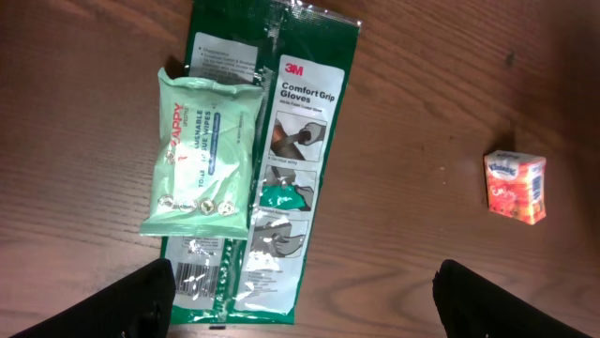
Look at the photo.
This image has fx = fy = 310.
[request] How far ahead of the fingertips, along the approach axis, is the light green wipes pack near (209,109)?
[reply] 0.150 m.
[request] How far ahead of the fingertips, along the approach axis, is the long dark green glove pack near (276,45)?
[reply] 0.198 m.
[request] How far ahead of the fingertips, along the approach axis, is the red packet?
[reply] 0.214 m.
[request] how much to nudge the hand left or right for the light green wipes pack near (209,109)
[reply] Left: 0.069 m.
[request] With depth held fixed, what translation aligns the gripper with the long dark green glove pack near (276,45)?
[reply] Left: 0.022 m / up: 0.054 m.
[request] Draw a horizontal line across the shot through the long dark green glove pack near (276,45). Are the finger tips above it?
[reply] No.
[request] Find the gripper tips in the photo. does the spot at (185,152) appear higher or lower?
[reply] Higher.
